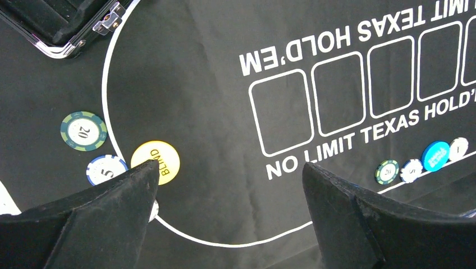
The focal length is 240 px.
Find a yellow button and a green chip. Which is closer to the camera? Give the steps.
Yellow button: pixel (158, 151), depth: about 25.8 cm
Green chip: pixel (83, 126), depth: about 23.3 cm
Comparison: 23.3 < 25.8
Answer: green chip
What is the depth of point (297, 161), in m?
0.312
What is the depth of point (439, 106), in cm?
35.0
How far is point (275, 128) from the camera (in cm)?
29.0
